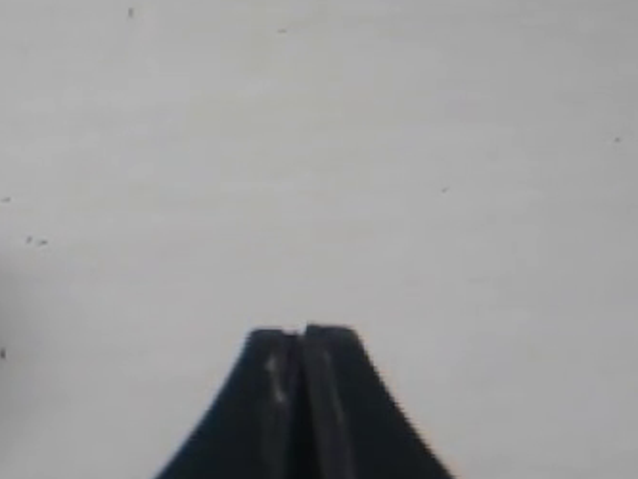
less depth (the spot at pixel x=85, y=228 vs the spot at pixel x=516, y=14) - the spot at pixel x=85, y=228
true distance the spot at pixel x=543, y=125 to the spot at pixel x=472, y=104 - 33 millimetres
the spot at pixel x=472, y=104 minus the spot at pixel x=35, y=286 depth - 66 millimetres
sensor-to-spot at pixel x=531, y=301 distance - 338 millimetres
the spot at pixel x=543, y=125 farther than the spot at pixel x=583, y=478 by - 117 millimetres
